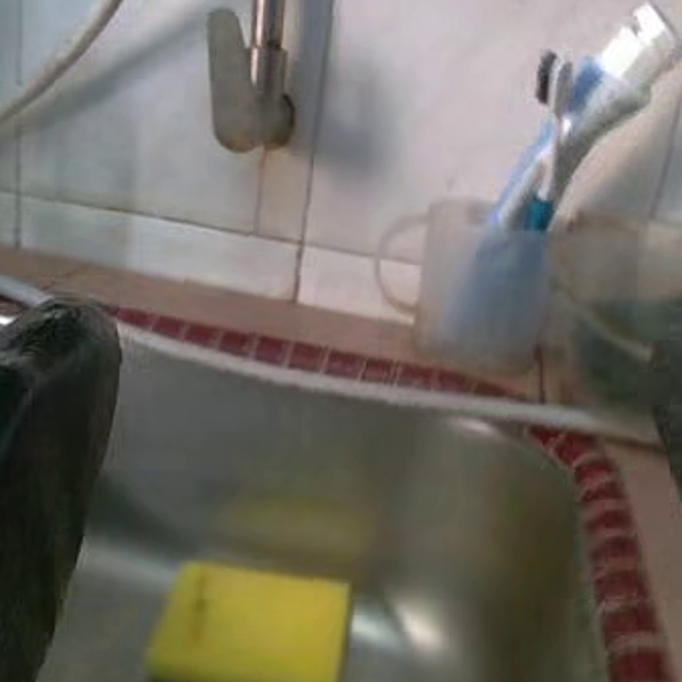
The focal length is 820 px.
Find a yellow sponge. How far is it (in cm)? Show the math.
Pixel: (253, 636)
Endpoints: (160, 616), (344, 657)
Span in the image = sqrt((344 - 160)^2 + (657 - 616)^2) = 189 px
True span: about 9.7 cm
Distance from the camera = focal length * true span / span in the image = 820 * 9.7 / 189 = 42.1 cm
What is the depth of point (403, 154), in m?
0.470
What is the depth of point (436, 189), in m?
0.471
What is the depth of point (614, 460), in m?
0.359
